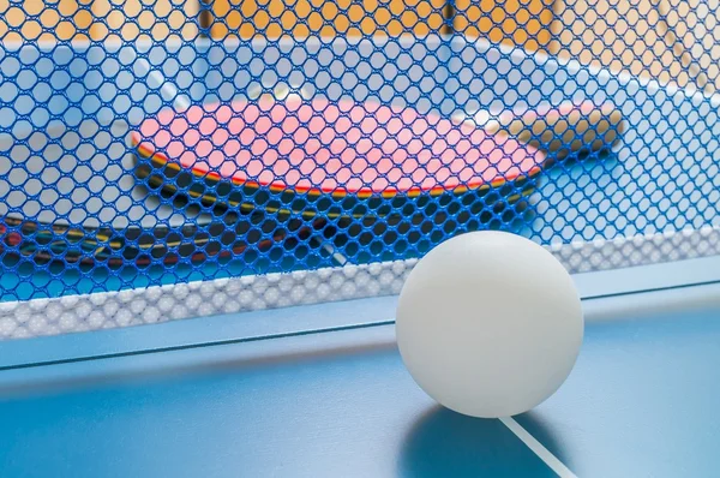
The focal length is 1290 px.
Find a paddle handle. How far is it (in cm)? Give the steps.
Position in the image: (564, 127)
Edge pixels: (485, 129), (624, 126)
Apparent size = sqrt((624 - 485)**2 + (129 - 126)**2) = 139 px
True size ~ 5.4 cm
Distance from the camera = focal length * true size / apparent size = 1290 * 5.4 / 139 = 50.1 cm
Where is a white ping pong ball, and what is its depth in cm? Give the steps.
Position in the image: (490, 323)
Edge pixels: (411, 275), (569, 374)
Apparent size = sqrt((569 - 411)**2 + (374 - 275)**2) = 186 px
True size ~ 4.4 cm
Distance from the camera = focal length * true size / apparent size = 1290 * 4.4 / 186 = 30.5 cm
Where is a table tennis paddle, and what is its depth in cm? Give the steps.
Position in the image: (329, 156)
Edge pixels: (135, 145), (541, 167)
Apparent size = sqrt((541 - 135)**2 + (167 - 145)**2) = 407 px
True size ~ 13.4 cm
Distance from the camera = focal length * true size / apparent size = 1290 * 13.4 / 407 = 42.5 cm
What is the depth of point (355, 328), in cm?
36.4
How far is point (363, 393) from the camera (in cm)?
33.3
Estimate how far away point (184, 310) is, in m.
0.35
